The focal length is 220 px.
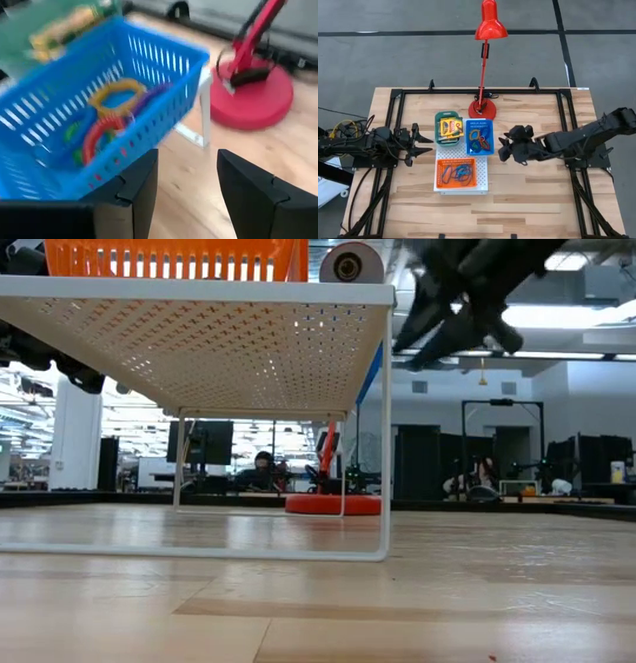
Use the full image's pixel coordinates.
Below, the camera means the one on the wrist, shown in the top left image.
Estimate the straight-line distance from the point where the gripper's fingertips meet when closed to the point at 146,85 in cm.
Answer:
14.4

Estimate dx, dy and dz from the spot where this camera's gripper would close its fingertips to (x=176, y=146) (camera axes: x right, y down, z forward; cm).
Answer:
(1.2, 2.3, 22.7)

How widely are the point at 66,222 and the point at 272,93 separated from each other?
35.4cm

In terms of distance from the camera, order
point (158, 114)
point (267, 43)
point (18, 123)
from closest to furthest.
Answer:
point (158, 114)
point (18, 123)
point (267, 43)

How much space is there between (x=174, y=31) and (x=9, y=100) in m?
0.44

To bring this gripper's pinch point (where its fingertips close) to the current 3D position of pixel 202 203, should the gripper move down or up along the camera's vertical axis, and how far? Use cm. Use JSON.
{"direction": "down", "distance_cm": 9.0}

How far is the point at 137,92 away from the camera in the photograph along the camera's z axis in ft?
0.76

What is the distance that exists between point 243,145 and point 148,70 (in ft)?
0.60

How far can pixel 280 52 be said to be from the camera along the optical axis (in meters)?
0.37

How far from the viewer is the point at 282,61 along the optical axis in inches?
14.54

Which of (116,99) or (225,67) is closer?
(116,99)

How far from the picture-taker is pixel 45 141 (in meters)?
0.21

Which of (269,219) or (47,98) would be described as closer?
(269,219)

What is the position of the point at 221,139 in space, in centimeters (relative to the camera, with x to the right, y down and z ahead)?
(9.6, 3.1, 32.6)

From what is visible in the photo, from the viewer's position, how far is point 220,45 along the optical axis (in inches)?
18.29

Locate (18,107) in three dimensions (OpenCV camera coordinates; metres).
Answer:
(-0.120, -0.010, 0.187)

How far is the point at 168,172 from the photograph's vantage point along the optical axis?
31.1 centimetres

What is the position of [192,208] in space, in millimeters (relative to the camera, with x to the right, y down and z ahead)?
(44, 114, 275)

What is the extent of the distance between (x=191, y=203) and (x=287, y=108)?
20.1 cm

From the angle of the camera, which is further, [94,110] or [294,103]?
[294,103]

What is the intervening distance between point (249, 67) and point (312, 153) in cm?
15.5

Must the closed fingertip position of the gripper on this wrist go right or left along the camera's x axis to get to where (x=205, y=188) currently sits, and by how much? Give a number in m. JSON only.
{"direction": "right", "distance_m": 0.048}

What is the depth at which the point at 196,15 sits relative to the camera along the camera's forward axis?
587 mm

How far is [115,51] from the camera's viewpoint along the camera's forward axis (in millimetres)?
233

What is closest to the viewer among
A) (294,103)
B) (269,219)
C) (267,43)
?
(269,219)

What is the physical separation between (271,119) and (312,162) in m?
0.08

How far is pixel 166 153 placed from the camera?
1.087 ft
